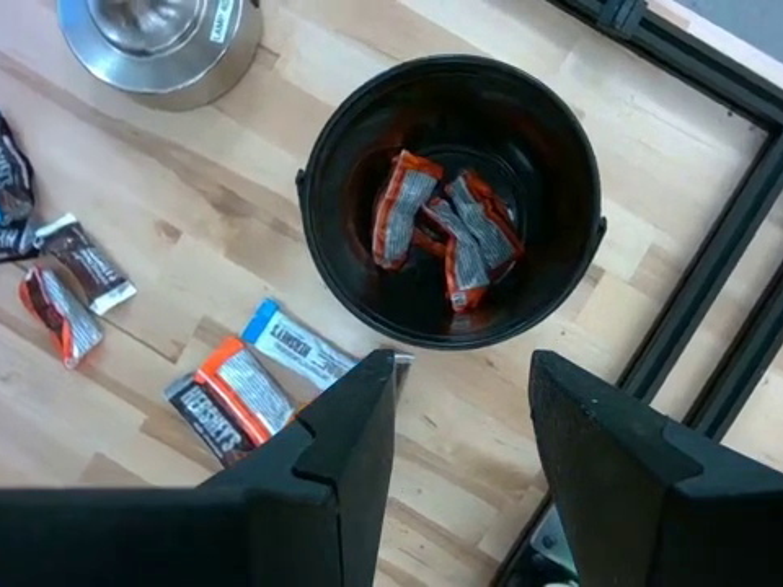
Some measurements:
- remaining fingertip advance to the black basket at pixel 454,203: 25.6 cm
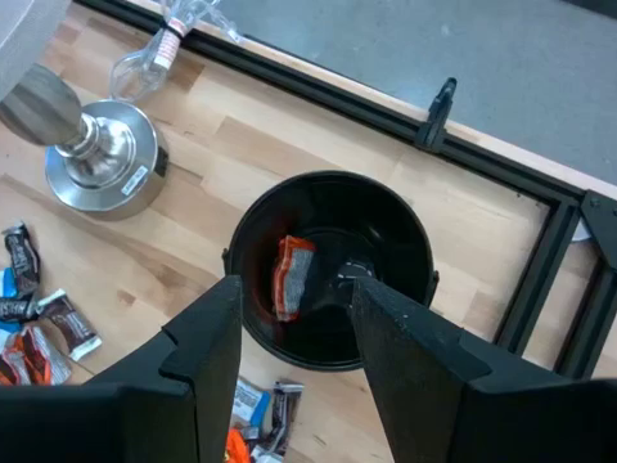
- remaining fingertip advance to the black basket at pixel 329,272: 27.8 cm
